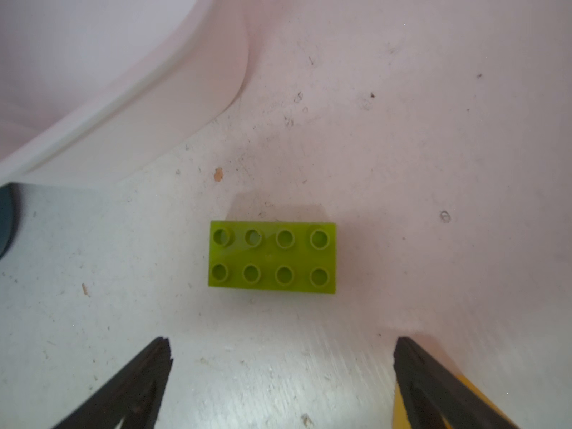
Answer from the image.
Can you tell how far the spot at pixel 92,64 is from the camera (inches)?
Around 6.0 inches.
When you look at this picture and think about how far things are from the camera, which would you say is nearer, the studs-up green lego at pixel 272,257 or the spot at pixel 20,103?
The studs-up green lego at pixel 272,257.
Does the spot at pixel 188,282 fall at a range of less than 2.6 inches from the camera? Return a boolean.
False
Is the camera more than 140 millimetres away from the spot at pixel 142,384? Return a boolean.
False
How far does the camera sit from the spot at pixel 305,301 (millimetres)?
Around 133 millimetres.
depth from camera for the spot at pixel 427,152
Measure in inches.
Around 5.2 inches.
